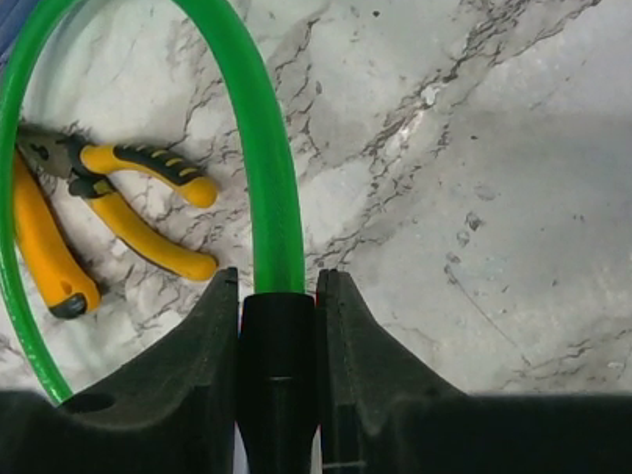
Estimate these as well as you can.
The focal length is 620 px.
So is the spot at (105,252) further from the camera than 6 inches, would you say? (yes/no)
Yes.
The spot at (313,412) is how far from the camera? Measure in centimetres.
12.4 centimetres.
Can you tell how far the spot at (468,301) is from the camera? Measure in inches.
8.7 inches.
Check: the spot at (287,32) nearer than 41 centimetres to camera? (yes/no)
Yes.
